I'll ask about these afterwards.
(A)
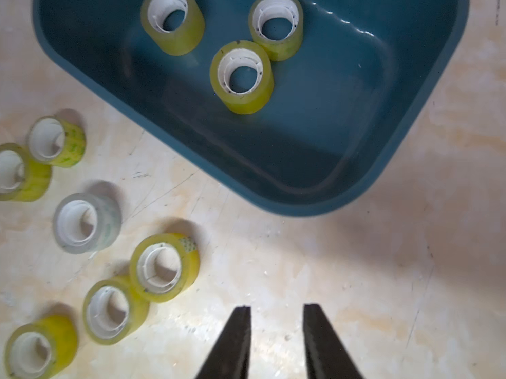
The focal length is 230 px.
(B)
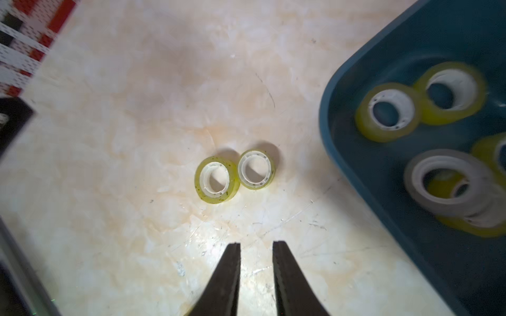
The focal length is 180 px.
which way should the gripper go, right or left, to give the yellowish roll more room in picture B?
left
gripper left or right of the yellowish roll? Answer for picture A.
right
